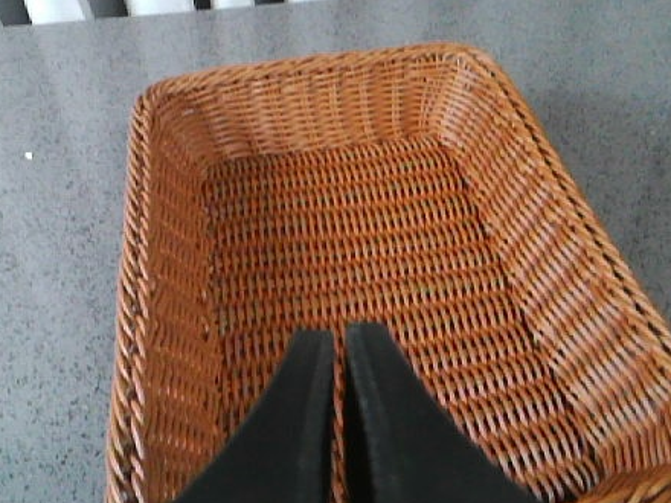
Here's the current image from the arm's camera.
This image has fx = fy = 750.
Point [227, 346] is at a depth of 407 mm.
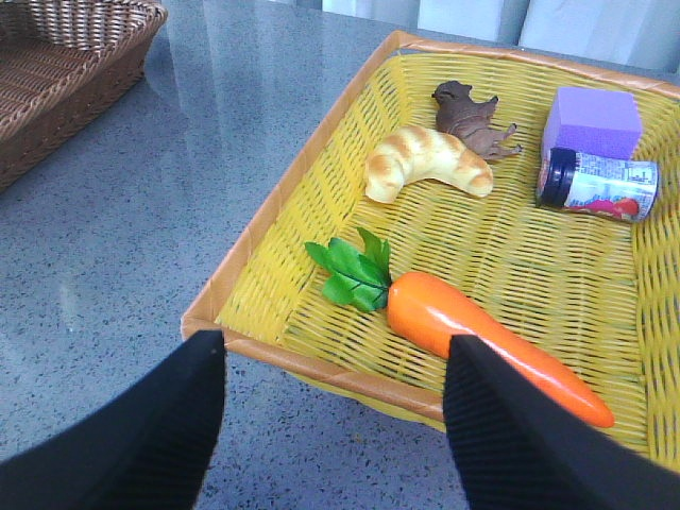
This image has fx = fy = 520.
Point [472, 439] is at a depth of 99 mm.
